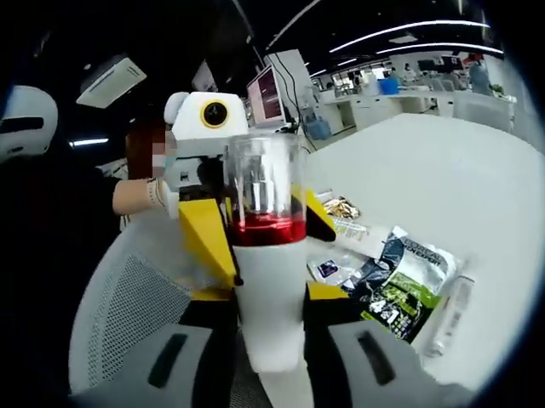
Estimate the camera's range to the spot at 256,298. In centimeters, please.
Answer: 7.8 cm.
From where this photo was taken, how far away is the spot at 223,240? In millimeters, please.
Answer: 80 mm.
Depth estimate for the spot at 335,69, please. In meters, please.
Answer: 4.141 m.
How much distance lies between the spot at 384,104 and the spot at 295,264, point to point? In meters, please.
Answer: 2.771 m.
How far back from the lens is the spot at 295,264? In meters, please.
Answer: 0.079 m.
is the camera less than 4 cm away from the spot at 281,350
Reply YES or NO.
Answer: NO.
